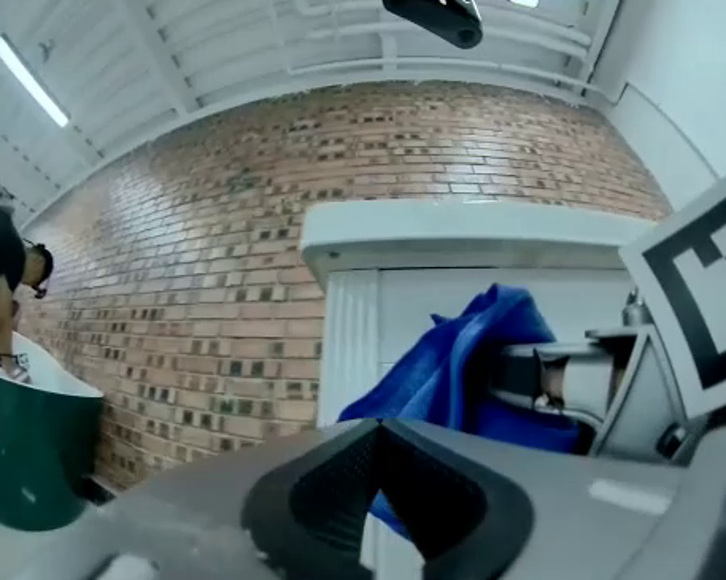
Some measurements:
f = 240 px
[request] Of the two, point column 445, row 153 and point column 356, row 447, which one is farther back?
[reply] Point column 445, row 153.
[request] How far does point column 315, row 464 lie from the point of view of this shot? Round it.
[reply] Approx. 0.06 metres.
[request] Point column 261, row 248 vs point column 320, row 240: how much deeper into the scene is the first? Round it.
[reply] Approx. 0.64 metres.
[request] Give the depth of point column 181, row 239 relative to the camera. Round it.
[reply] Approx. 0.93 metres.
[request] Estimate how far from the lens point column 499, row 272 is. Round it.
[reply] Approx. 0.22 metres.
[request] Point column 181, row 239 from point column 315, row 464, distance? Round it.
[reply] Approx. 1.22 metres.
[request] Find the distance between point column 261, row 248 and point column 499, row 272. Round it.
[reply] Approx. 0.81 metres.
